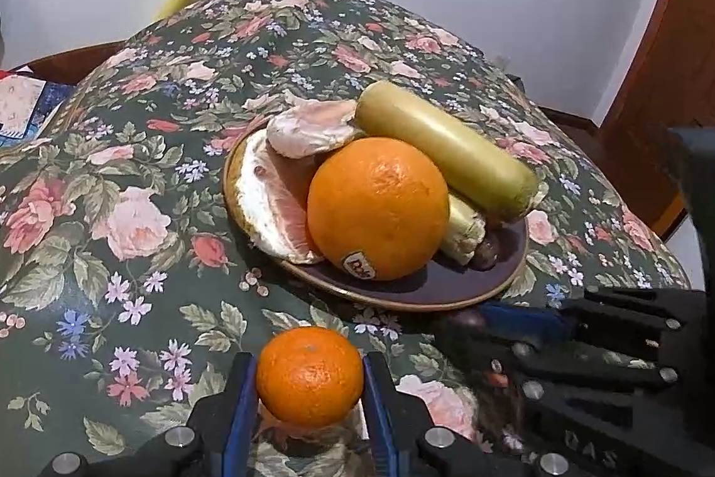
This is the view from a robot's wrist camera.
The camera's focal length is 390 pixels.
Estimate the camera's range to the plate @ (x=445, y=285). Measure in inches. No need to be exact. Just the number.
8
What is the depth value of the large orange @ (x=379, y=208)? Measure in inches. No need to be exact. Just the number.
6
i wonder if the large orange @ (x=379, y=208) is wider than 1 inch
Yes or no?
Yes.
